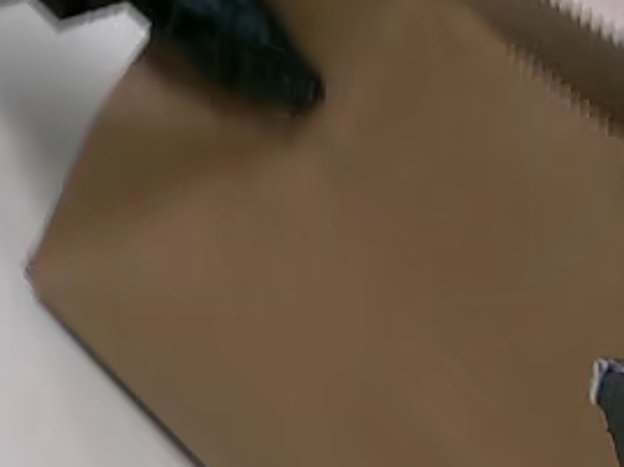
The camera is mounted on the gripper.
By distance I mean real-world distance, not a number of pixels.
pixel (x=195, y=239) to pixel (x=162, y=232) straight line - 11mm
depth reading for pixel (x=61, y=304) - 277mm
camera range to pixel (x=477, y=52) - 204mm
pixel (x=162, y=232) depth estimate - 253mm
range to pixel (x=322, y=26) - 223mm
